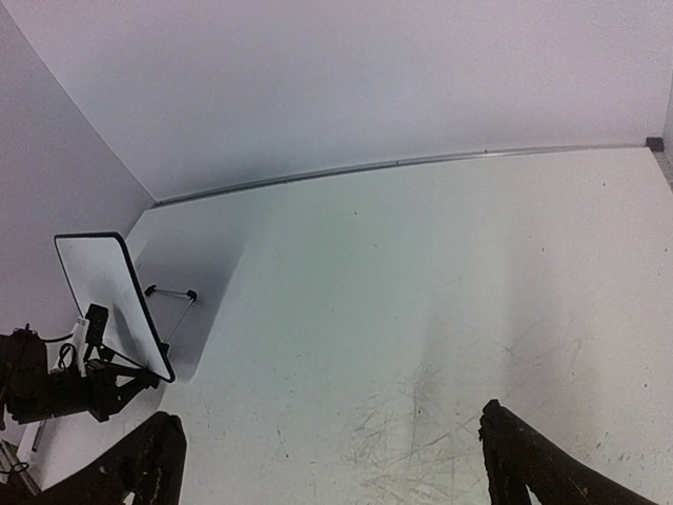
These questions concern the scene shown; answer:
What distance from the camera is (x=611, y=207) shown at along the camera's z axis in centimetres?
35.7

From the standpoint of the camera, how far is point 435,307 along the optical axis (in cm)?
38.6

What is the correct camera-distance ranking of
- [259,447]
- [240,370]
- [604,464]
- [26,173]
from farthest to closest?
[26,173]
[240,370]
[259,447]
[604,464]

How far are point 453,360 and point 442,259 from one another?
131 mm

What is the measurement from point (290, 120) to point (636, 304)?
22.91 inches

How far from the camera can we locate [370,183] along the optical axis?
0.570m

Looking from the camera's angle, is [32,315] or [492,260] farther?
[32,315]

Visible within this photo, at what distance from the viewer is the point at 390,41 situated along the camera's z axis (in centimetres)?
44.2

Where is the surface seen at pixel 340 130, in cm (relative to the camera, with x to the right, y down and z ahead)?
(2.0, -21.1, 59.6)

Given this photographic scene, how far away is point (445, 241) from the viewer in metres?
0.437

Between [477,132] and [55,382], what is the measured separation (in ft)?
2.242

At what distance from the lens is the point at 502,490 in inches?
3.10

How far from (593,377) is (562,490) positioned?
11.60 inches

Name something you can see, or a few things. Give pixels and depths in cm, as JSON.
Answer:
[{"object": "board", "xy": [105, 290], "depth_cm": 44.1}]

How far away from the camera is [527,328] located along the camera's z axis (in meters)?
0.324

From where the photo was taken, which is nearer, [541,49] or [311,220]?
[541,49]

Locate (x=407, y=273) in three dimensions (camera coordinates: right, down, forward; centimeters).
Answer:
(9.5, 2.2, 43.2)

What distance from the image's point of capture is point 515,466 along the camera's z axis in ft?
0.245
